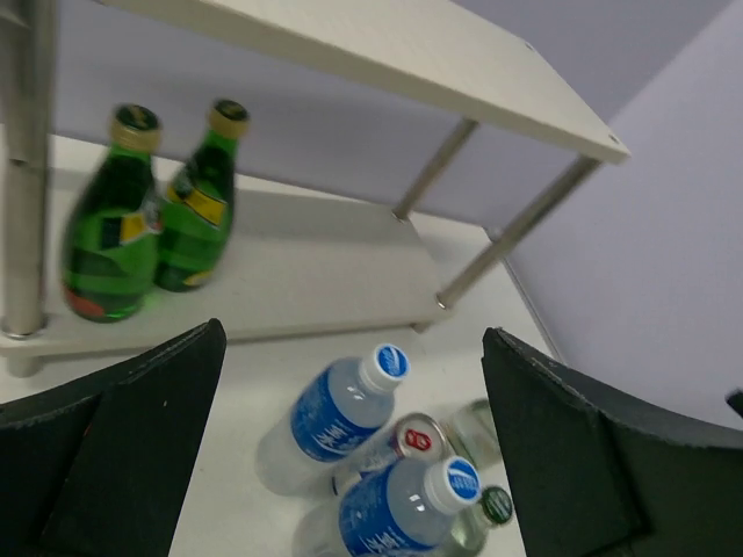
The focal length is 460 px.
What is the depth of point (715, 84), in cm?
68.8
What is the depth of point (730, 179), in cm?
66.6
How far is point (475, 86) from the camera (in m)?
0.310
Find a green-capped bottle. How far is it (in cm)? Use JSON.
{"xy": [109, 244], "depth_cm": 30.7}
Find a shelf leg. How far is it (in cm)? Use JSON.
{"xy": [426, 173], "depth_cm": 63.3}
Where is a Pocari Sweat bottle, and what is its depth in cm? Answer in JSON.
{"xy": [344, 406], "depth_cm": 32.1}
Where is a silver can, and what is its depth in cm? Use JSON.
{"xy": [416, 435], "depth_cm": 37.8}
